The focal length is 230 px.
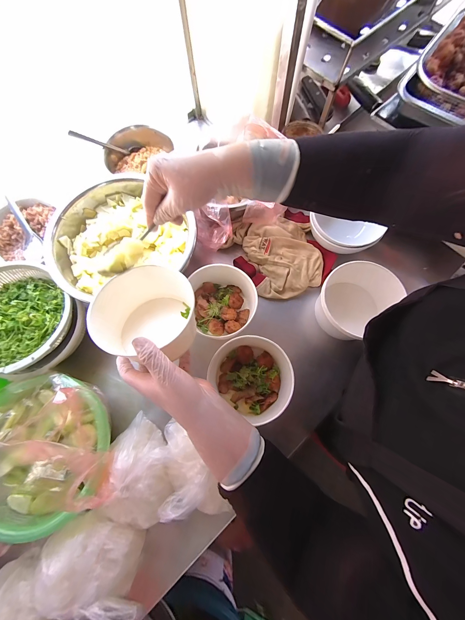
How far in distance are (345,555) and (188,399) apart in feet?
0.649

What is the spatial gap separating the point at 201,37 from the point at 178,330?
59.5 cm

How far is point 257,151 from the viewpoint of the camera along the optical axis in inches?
10.08

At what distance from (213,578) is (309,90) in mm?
1413

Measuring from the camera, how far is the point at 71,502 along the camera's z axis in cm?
30.9

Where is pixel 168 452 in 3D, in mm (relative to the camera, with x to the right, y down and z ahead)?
(-97, 216, 355)

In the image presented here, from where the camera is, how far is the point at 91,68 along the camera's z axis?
594 millimetres

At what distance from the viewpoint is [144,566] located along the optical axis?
1.218ft

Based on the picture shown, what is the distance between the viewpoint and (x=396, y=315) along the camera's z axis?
25.1 centimetres

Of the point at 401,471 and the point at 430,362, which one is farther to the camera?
the point at 430,362

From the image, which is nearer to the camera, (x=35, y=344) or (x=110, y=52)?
(x=35, y=344)

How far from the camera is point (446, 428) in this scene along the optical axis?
0.560 feet

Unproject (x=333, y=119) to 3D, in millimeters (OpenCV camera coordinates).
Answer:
(224, -422, 519)

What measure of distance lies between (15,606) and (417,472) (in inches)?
21.28

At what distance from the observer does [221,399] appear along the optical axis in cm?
29.1

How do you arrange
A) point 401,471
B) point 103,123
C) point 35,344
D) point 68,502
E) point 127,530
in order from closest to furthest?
1. point 401,471
2. point 68,502
3. point 127,530
4. point 35,344
5. point 103,123

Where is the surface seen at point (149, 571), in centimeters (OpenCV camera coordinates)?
(-13.1, 41.2, 37.0)

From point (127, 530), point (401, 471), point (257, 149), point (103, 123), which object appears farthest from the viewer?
point (103, 123)

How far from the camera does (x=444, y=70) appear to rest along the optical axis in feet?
1.332

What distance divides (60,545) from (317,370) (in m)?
0.484

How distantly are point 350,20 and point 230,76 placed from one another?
0.238m

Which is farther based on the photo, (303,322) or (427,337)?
(303,322)

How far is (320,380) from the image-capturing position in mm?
452
